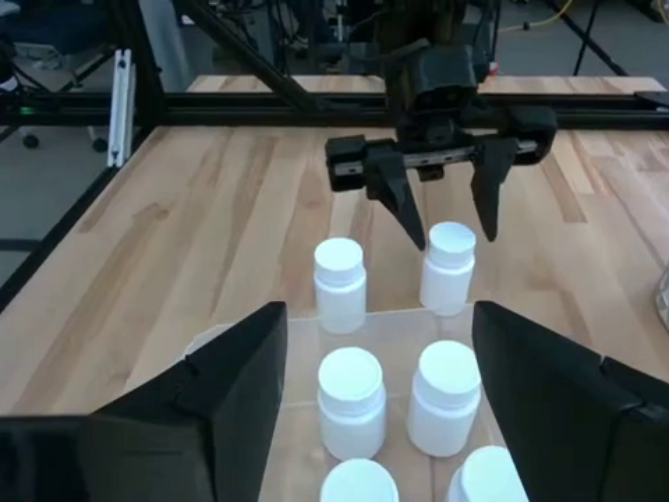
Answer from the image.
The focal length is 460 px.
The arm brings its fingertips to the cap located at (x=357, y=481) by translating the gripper 0.6 cm to the left, 11.6 cm down and 5.9 cm forward.
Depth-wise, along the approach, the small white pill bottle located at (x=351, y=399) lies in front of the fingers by 10.1 cm.
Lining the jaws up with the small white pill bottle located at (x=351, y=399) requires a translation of 0.8 cm to the left and 10.3 cm down.
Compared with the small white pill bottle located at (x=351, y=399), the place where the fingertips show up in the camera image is higher.
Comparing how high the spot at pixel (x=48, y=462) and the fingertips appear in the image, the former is lower.
